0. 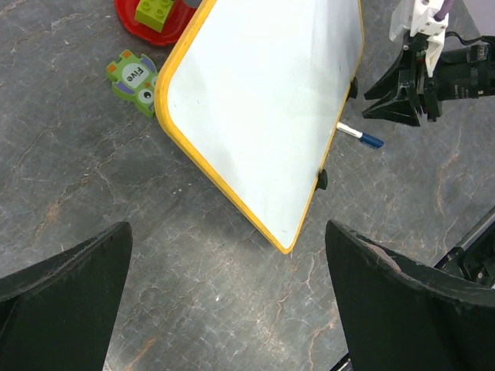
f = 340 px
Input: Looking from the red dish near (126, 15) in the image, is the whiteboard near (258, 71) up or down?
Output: down
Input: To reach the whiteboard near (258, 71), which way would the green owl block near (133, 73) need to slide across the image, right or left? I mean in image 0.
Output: right
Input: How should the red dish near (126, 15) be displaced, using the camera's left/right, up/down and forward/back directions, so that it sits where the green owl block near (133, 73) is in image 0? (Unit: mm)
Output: right: 8 millimetres, then down: 64 millimetres, then forward: 1 millimetre
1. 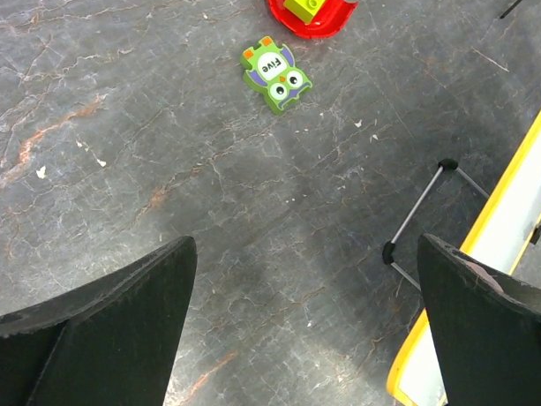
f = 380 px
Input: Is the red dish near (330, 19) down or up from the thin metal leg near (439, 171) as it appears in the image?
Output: up
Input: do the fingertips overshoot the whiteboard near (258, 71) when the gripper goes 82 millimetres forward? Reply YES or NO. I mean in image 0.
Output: NO
